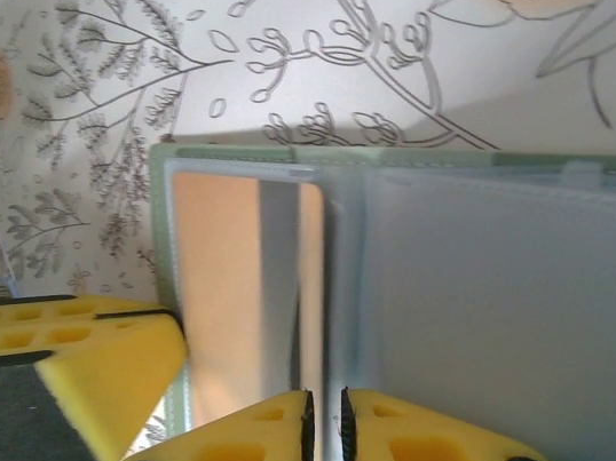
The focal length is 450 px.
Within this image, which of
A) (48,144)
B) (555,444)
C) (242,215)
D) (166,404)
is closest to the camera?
(555,444)

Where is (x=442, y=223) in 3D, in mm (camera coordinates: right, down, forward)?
(25, -1, 81)

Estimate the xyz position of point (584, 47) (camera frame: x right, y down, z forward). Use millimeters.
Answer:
(46, -31, 73)

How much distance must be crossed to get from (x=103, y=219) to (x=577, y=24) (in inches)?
6.09

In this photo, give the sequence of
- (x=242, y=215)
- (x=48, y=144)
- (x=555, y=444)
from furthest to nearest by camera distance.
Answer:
(x=48, y=144)
(x=242, y=215)
(x=555, y=444)

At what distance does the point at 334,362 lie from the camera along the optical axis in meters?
0.103

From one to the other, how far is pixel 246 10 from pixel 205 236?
60 millimetres

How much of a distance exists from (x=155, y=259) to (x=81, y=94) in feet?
0.221

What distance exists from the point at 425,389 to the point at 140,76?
123 mm

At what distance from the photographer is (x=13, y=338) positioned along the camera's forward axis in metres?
0.118

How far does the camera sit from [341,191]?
0.097 metres

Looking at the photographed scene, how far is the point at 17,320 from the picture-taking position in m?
0.131

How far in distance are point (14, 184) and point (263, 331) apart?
157mm

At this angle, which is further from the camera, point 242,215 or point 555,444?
point 242,215

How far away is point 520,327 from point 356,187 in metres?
0.042

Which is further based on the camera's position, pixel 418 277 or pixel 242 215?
pixel 242 215

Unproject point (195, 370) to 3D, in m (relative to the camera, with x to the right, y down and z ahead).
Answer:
(-0.035, 0.043, 0.139)

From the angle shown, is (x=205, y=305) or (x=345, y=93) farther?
(x=205, y=305)

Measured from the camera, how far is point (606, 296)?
0.064 meters

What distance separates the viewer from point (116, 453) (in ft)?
0.372

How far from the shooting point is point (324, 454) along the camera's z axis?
0.108 metres

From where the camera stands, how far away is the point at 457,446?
67mm

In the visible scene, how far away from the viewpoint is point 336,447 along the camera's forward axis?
106 millimetres
